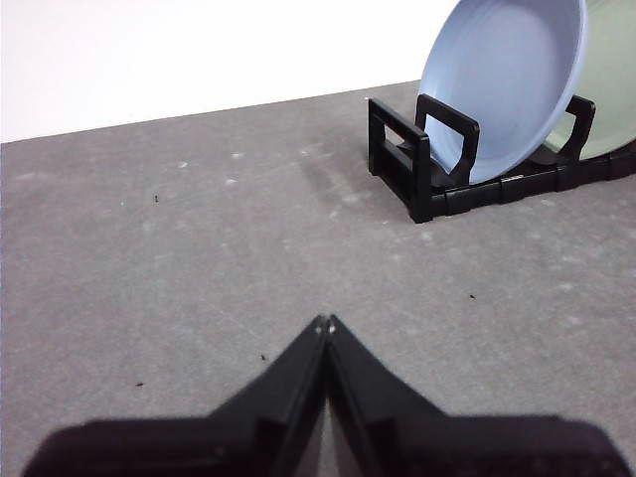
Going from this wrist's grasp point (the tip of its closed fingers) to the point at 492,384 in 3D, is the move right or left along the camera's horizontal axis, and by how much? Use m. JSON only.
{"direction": "right", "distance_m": 0.091}

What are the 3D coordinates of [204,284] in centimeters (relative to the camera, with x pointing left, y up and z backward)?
(9.2, -3.4, -34.0)

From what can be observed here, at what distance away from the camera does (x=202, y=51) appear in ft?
2.162

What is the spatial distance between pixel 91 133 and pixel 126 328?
0.445 meters

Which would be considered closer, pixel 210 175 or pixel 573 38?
pixel 573 38

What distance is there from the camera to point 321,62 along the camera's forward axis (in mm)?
718

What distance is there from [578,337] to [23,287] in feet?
1.295

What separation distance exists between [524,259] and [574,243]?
4.7cm

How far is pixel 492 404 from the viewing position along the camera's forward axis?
0.781 ft

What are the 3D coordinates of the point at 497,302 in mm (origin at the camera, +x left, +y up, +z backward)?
(-115, -42, -302)

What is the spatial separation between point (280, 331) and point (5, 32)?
0.582m

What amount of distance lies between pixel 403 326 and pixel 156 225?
254mm

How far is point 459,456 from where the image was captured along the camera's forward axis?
0.171 feet

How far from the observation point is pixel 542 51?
1.227 ft

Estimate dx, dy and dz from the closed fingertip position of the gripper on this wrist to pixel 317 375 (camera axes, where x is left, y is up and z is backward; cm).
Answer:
(0.3, -0.2, 1.7)

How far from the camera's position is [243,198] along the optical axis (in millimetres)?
454

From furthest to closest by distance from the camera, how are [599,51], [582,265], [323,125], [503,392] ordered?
1. [323,125]
2. [599,51]
3. [582,265]
4. [503,392]

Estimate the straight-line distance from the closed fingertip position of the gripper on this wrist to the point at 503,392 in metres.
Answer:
0.162

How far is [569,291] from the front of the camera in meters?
0.305

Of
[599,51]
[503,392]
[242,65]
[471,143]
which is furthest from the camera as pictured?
[242,65]

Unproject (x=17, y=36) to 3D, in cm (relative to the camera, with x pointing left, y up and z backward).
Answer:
(40.2, 26.5, -58.7)

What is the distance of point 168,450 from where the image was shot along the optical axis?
2.06 inches

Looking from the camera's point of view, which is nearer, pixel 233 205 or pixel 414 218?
pixel 414 218

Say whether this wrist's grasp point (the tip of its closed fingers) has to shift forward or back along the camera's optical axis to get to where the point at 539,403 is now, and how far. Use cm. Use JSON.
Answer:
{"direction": "forward", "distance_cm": 11.3}

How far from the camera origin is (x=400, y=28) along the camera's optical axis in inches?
28.67

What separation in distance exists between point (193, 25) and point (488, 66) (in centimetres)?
42.4
